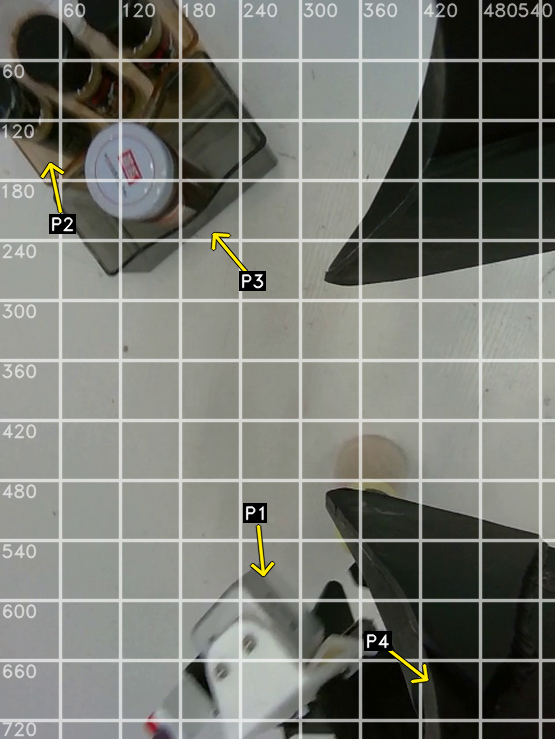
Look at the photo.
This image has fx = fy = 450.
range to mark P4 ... 7 centimetres.
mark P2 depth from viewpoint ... 36 centimetres.
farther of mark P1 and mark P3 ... Mark P3.
